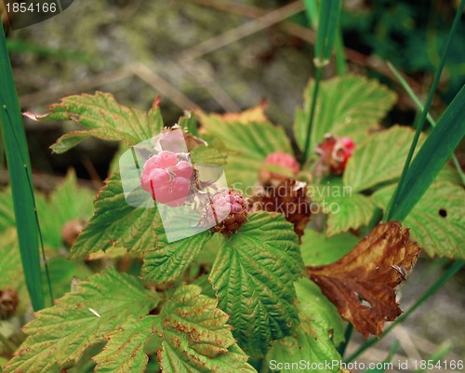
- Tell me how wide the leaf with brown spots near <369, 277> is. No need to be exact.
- approx. 3 cm
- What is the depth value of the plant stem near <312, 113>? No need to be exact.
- approx. 31 cm
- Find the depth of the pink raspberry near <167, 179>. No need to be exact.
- approx. 21 cm
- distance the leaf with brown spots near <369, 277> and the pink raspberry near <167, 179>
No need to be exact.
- approx. 7 cm
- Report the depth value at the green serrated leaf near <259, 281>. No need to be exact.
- approx. 22 cm
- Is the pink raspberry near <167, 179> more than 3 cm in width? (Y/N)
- N
